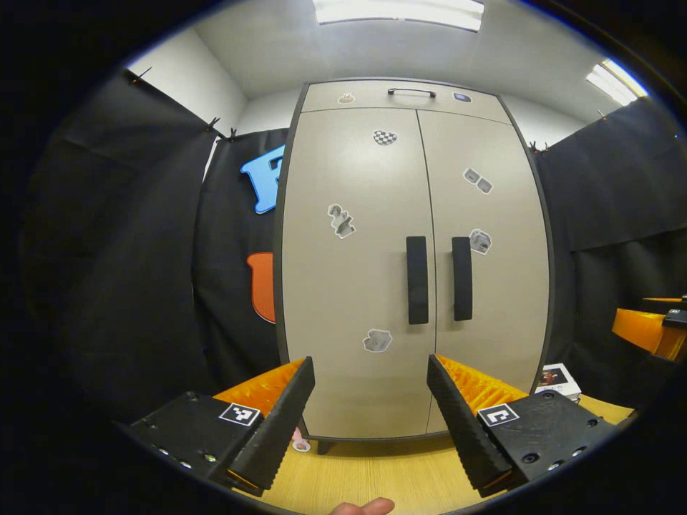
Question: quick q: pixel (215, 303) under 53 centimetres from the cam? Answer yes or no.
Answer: No.

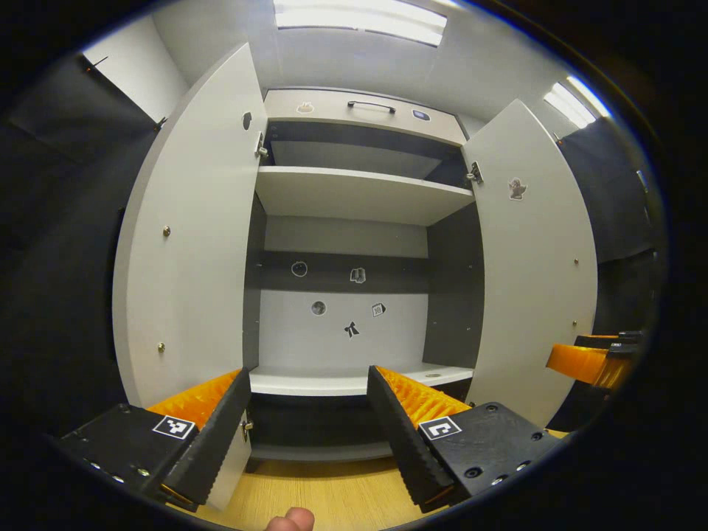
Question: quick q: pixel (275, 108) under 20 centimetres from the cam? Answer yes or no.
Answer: No.

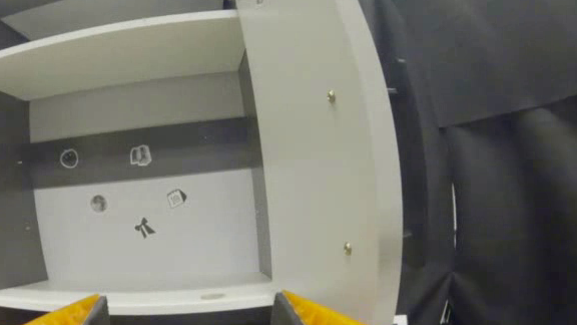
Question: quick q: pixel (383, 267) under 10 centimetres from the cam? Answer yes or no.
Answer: No.

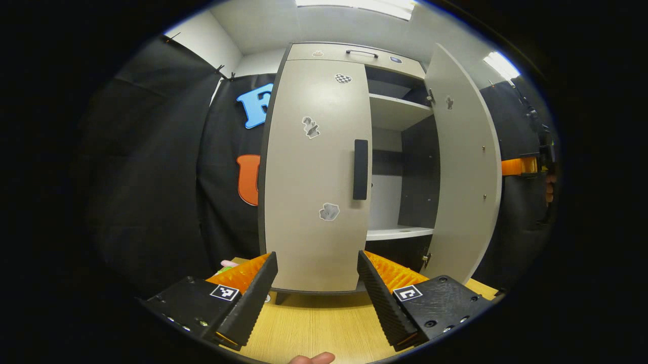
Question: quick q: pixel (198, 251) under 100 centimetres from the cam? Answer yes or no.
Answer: Yes.

